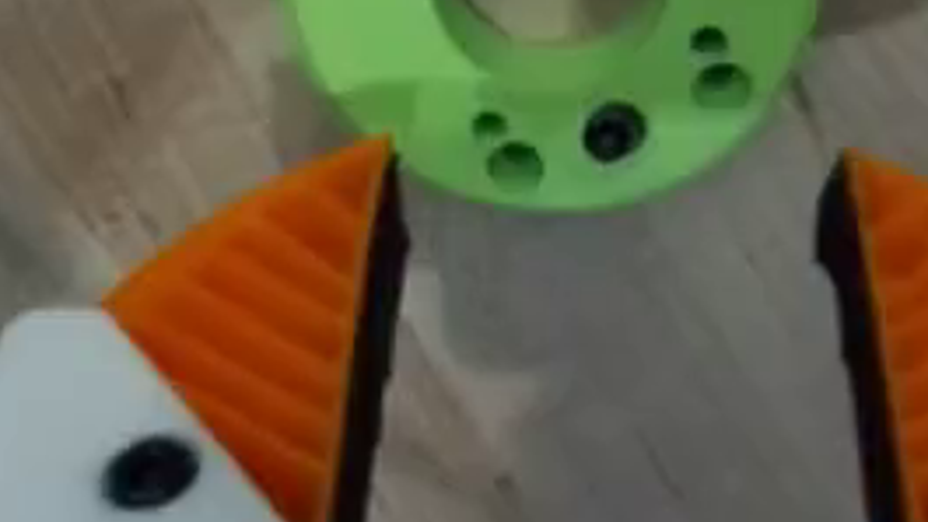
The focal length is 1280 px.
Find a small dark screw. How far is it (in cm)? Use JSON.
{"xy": [152, 471], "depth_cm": 14.6}
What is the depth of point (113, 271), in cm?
25.5
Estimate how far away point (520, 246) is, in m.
0.25
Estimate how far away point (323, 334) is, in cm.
16.9
